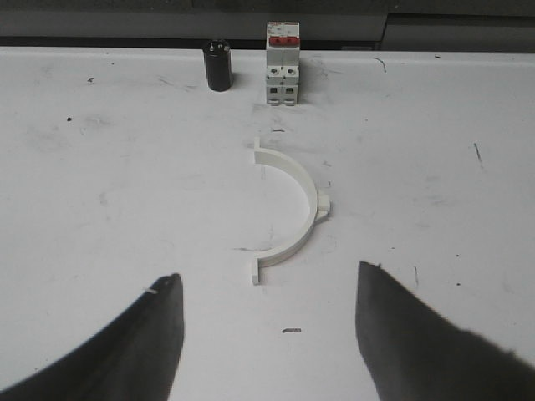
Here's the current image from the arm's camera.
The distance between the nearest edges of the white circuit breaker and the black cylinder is 41 mm.
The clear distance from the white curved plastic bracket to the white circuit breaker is 69 mm.
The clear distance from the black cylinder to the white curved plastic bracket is 98 mm.
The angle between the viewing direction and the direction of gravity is 32 deg.
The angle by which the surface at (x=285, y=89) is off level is 87 deg.
